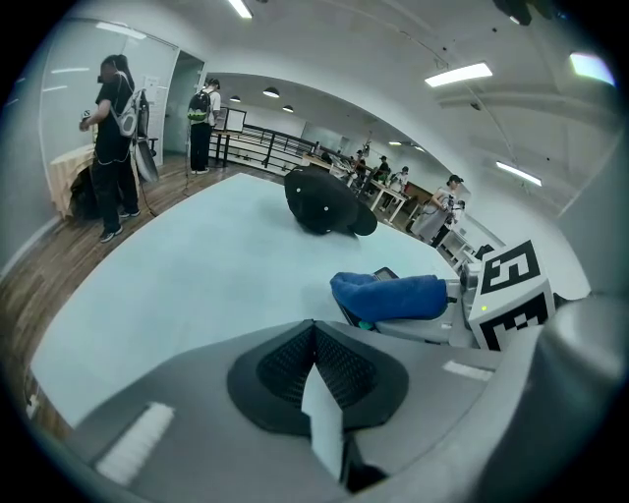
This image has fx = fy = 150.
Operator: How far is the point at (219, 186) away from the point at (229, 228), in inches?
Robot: 9.0
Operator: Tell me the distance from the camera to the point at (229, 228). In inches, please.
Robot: 10.8
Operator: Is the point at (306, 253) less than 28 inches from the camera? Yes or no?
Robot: Yes
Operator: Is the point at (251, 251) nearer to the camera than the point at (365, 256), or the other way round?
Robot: point at (251, 251)
